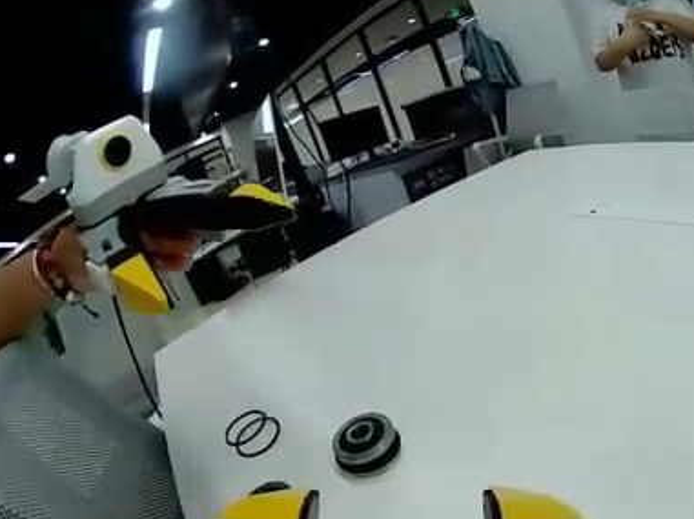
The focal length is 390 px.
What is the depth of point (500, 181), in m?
0.820
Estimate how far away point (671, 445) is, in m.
0.158
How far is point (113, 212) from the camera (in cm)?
21.7
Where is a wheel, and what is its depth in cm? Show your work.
Position in the image: (365, 443)
Endpoints: (335, 459), (396, 428)
Span in pixels = √((396 - 335)² + (459 - 428)²) = 68 px
Actual span ≈ 4.2 cm
Distance = focal length · actual span / span in pixels = 390 · 4.2 / 68 = 24.1 cm
